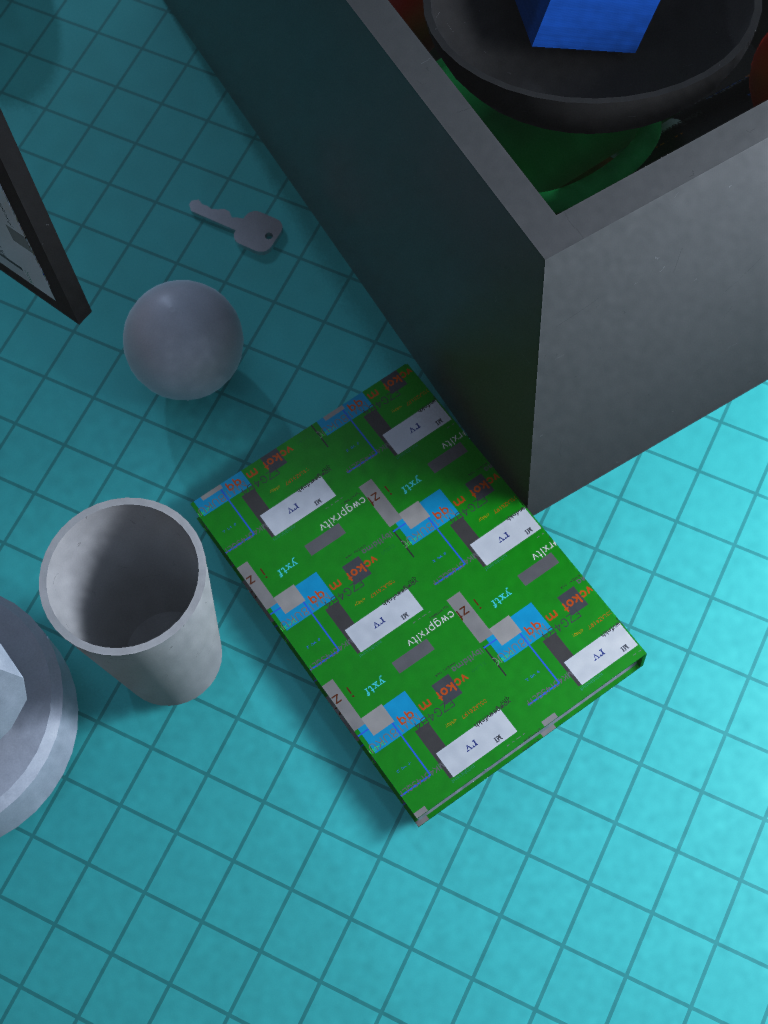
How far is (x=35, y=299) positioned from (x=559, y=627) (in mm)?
316

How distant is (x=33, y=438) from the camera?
2.426ft

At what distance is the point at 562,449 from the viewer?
2.159ft

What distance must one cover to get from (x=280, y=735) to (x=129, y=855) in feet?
0.27

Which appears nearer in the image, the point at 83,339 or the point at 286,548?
the point at 286,548

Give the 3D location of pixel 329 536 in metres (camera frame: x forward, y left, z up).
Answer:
(0.690, 0.025, -0.011)

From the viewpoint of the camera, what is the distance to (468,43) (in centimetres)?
63.2

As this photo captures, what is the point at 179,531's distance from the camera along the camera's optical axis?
0.61m

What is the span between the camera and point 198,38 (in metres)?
0.81

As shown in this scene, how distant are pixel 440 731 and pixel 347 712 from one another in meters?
0.04

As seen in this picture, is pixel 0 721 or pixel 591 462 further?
pixel 591 462

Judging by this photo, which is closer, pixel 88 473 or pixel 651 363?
pixel 651 363

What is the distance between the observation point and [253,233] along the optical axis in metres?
0.78

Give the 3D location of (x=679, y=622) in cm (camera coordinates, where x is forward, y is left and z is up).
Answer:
(68.4, -13.2, -5.0)

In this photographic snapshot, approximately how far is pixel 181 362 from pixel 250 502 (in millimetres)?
71

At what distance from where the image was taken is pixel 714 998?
61.9cm

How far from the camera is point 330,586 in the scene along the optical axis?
2.234 ft
